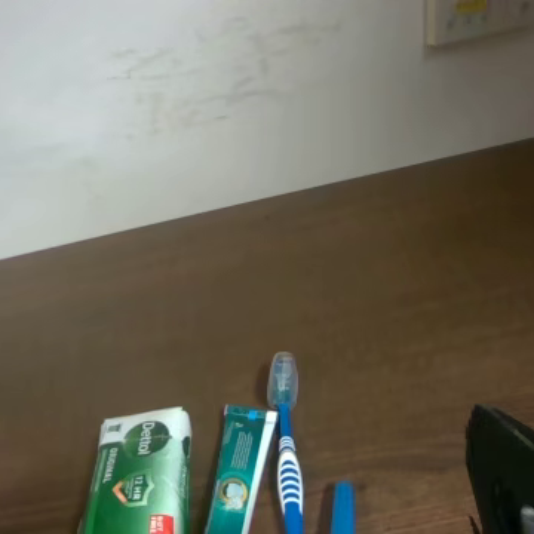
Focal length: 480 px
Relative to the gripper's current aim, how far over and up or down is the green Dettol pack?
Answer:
0.031 m left / 0.140 m down
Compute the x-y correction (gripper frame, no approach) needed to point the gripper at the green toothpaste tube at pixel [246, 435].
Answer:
0.029 m right / 0.142 m down
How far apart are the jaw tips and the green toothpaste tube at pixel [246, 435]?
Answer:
0.208 m
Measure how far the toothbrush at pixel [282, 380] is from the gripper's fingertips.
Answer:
0.227 m
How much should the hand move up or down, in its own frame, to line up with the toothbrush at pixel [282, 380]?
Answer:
0.126 m down
